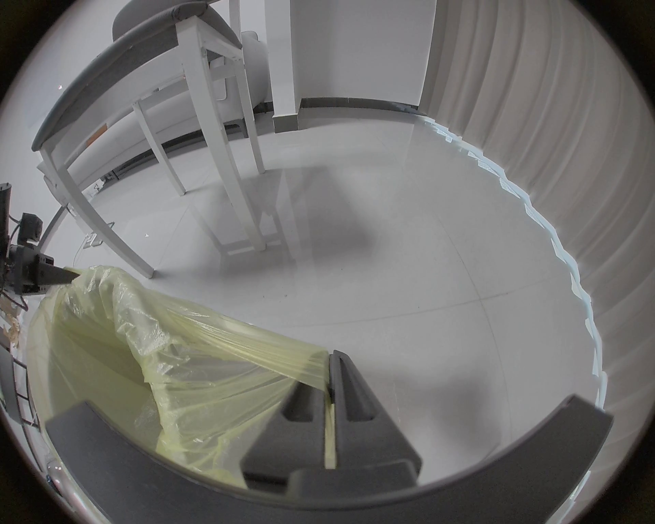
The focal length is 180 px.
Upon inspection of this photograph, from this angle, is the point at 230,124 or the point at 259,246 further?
the point at 230,124

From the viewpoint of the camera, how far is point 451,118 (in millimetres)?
907

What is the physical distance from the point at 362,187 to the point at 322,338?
0.455 meters

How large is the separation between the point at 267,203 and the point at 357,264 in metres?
0.320

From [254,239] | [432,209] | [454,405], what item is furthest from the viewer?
[432,209]

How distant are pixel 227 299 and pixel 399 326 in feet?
1.108

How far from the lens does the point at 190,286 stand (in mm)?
341

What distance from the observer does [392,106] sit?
1257 millimetres

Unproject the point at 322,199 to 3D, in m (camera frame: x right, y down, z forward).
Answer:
(-0.015, -0.182, 0.493)

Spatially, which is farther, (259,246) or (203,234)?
(203,234)

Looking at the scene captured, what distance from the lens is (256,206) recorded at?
483 millimetres

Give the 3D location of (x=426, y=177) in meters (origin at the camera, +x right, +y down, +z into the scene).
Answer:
(0.387, -0.334, 0.593)

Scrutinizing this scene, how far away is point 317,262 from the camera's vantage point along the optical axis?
0.376 m

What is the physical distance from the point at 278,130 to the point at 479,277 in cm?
113.4

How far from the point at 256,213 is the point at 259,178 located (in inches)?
7.72

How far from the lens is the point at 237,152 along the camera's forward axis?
0.730m

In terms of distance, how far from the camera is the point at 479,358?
0.825ft

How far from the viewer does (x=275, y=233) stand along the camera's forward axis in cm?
42.3

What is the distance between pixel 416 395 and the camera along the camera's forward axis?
9.10 inches

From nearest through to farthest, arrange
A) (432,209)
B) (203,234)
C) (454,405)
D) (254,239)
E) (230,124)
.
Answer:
(454,405) < (254,239) < (203,234) < (432,209) < (230,124)

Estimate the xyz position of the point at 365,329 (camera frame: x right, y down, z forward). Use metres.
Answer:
(0.068, 0.118, 0.297)

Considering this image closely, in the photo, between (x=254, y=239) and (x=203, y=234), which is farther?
(x=203, y=234)

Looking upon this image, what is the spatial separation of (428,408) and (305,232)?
43.8 centimetres
